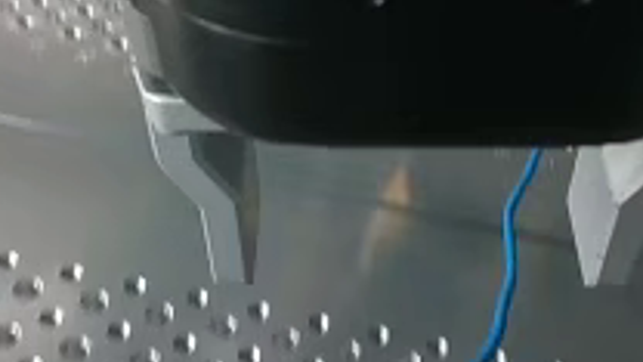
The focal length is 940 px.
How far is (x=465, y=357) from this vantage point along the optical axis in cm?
30.3

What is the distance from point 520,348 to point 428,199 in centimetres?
7.7

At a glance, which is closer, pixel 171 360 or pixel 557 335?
pixel 171 360

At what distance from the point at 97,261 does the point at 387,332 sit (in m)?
0.097

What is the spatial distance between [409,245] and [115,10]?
18.1cm

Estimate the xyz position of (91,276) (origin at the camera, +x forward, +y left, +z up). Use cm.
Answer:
(29.8, 7.3, -3.0)

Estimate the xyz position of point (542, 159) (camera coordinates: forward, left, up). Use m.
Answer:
(0.404, -0.096, 0.009)

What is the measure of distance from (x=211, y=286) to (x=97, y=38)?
5.95 inches

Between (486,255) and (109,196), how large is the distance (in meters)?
0.138

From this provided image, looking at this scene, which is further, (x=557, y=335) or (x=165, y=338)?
(x=557, y=335)

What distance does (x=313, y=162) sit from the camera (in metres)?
0.369

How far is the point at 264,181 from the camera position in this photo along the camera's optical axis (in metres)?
0.353

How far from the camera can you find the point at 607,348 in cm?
32.0

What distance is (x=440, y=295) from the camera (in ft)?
1.061

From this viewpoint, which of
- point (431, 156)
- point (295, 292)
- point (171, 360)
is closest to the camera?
point (171, 360)

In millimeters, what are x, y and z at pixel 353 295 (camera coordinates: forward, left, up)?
(315, -11, -39)

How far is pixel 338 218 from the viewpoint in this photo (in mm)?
345

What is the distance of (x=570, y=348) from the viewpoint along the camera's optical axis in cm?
31.6

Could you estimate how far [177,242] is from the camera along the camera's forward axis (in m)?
0.318

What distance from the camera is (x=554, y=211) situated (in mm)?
377

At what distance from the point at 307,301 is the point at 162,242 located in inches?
2.09

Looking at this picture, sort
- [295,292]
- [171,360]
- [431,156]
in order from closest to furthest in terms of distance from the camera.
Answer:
[171,360], [295,292], [431,156]
